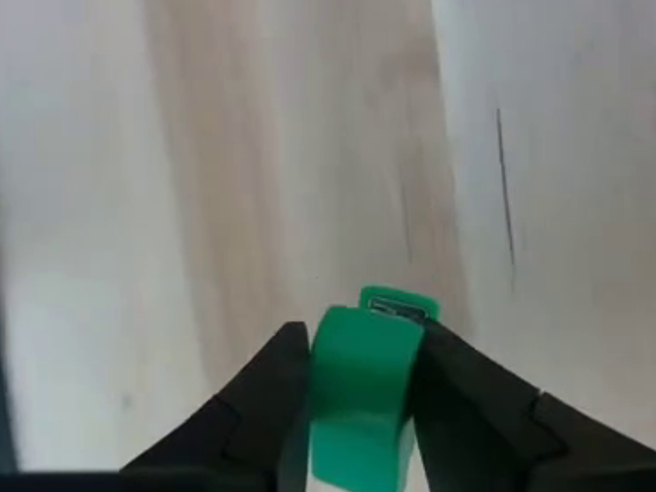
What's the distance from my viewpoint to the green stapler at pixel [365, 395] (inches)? 3.7 in
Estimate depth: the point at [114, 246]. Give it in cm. 16.5 cm
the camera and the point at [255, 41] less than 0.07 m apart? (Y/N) N
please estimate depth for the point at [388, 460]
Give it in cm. 9.7 cm
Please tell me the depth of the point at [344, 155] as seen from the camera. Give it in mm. 147 mm
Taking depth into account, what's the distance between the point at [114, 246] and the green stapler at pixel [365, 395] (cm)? 10.1 cm
